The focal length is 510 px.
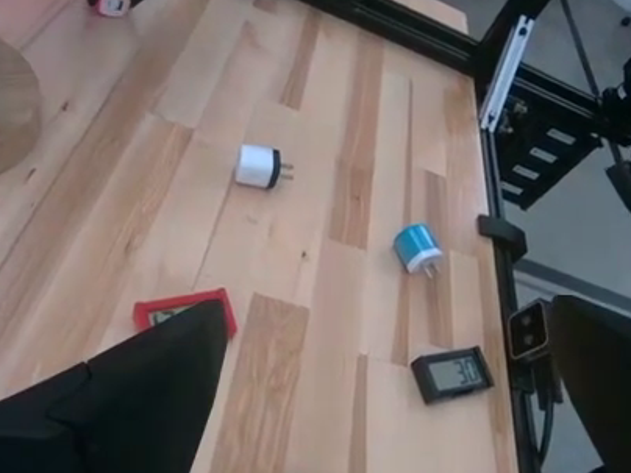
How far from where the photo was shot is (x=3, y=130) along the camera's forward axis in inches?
14.36

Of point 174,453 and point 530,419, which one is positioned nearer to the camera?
point 174,453

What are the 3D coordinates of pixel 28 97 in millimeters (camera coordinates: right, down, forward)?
(-213, -104, 389)

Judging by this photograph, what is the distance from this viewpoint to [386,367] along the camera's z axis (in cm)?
40.0

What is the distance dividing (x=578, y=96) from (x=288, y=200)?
0.57 metres

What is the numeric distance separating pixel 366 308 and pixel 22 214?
0.877ft

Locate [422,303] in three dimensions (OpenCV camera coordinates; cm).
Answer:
(9.7, 6.0, 45.0)

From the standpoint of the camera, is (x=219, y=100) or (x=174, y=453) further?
(x=219, y=100)

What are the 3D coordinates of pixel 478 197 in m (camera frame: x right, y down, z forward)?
(0.188, -0.045, 0.569)

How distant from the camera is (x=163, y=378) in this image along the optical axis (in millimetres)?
79

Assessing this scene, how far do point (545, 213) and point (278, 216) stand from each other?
1.92 metres

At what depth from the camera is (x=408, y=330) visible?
0.43 meters

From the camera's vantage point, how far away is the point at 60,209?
38.3cm

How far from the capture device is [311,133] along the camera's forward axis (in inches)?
20.86

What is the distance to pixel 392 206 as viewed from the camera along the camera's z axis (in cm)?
50.8

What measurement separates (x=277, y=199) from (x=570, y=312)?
14.89 inches

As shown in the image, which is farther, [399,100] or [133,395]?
[399,100]

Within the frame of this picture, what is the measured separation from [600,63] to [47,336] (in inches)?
151.93

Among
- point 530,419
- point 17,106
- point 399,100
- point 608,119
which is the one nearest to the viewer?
point 17,106

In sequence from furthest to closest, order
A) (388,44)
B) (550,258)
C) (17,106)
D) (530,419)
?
1. (550,258)
2. (388,44)
3. (530,419)
4. (17,106)

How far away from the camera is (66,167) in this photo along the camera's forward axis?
1.327 feet

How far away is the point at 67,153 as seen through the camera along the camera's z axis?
16.24 inches

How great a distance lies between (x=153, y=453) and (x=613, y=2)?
536.6 cm
